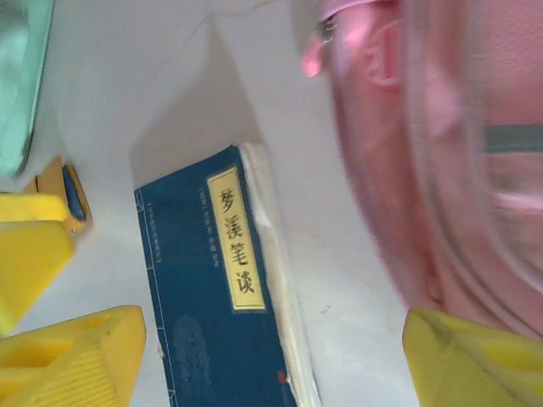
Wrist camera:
The bag at [442, 153] from the book at [208, 288], distance?
About 173 millimeters.
Depth estimate for the book at [208, 288], please.
About 237 millimeters.
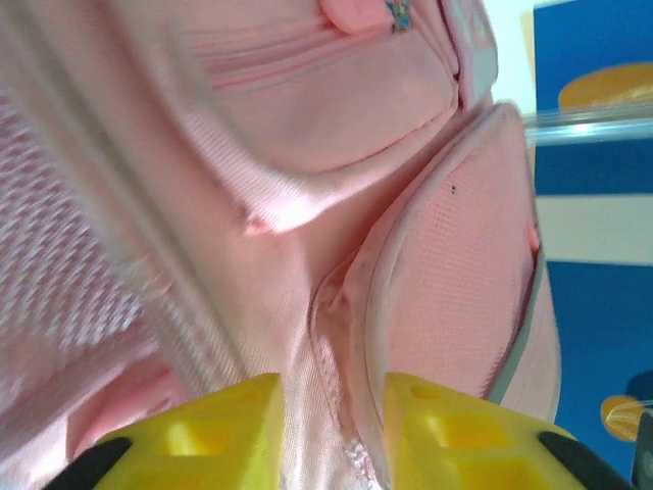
Point [588, 315] from point [623, 145], distance?
About 286 millimeters.
Depth estimate for point [612, 239], please.
About 633 millimeters.
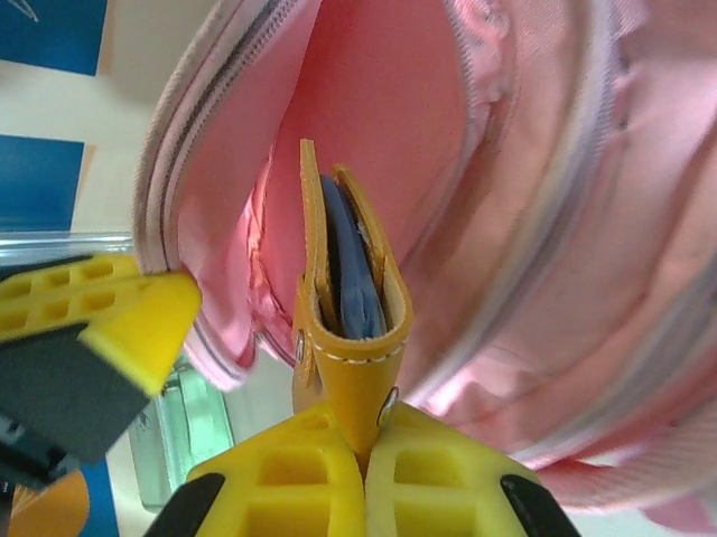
Point [18, 275] from point [382, 312], distance?
About 144 millimeters.
Depth estimate for point [16, 267], please.
About 156 millimeters.
